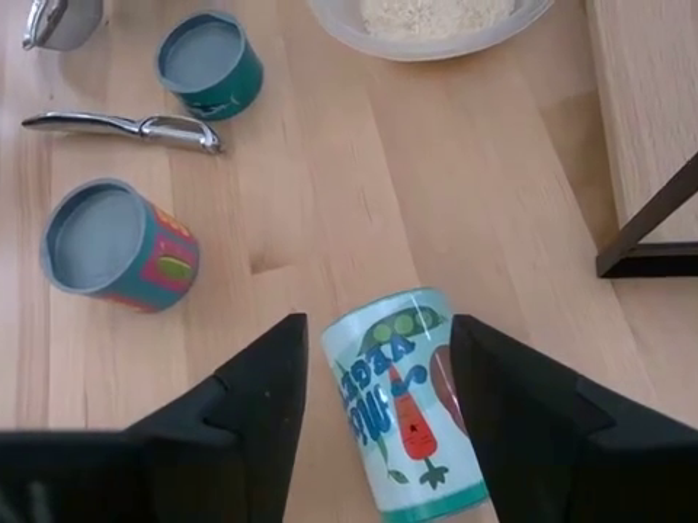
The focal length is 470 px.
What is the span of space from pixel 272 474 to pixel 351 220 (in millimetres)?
215

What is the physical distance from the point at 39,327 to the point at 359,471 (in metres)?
0.22

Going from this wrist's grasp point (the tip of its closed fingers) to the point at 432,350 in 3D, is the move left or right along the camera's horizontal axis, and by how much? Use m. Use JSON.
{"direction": "right", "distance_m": 0.025}

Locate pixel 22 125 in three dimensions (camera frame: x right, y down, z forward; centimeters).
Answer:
(-25.1, -10.5, 35.6)

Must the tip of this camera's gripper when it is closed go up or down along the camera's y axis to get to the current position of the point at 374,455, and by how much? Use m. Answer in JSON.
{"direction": "down", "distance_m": 0.058}

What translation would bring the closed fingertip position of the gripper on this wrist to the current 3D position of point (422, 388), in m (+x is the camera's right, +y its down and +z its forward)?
(0.020, 0.031, 0.074)

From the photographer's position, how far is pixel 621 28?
0.765ft

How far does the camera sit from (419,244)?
0.27 m

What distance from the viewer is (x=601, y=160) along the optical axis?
26.1cm

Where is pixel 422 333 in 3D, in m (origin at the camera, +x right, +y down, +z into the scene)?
(0.030, 0.029, 0.193)

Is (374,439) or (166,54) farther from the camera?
(166,54)

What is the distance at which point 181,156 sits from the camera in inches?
12.49

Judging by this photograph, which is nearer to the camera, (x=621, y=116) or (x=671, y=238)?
(x=671, y=238)

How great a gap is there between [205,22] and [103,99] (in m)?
0.10

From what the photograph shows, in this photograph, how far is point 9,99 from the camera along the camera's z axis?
0.37 metres

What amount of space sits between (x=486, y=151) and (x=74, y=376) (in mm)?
281

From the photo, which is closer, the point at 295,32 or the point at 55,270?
the point at 55,270

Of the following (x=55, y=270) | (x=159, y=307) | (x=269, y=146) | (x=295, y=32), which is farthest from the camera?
(x=295, y=32)

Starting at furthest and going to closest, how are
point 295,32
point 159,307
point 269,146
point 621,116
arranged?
point 295,32 → point 269,146 → point 159,307 → point 621,116

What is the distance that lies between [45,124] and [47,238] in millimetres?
133

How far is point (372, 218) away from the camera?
27.6 cm

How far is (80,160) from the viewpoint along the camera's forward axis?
0.33 meters

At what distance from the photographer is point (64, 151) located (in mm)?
339

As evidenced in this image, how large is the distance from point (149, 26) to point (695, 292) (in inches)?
15.76

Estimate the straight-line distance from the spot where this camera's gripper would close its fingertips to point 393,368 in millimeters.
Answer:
83

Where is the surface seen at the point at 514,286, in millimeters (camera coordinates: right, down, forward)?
(87, 13, 249)

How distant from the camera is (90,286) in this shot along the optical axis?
0.24 m
